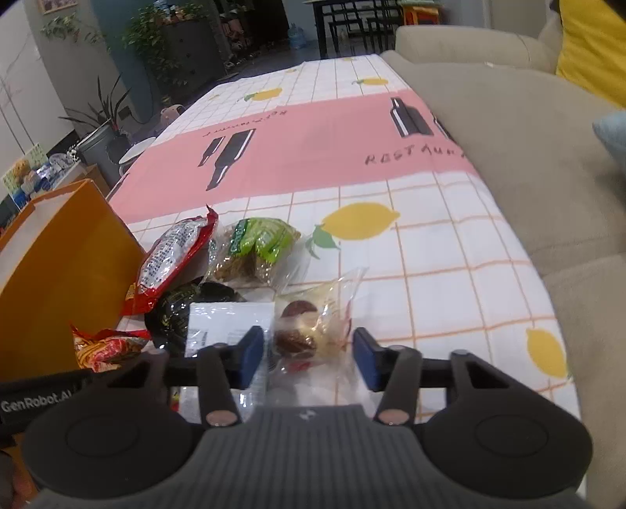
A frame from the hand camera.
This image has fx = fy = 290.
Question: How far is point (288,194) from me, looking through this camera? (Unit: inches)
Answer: approximately 11.7 in

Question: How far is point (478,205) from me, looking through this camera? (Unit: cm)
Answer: approximately 22.7 cm

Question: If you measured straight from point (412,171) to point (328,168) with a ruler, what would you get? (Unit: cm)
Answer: approximately 9.2 cm

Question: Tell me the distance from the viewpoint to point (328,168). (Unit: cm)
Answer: approximately 31.4 cm

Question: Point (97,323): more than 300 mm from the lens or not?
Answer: nope

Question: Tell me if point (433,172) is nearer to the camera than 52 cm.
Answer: yep

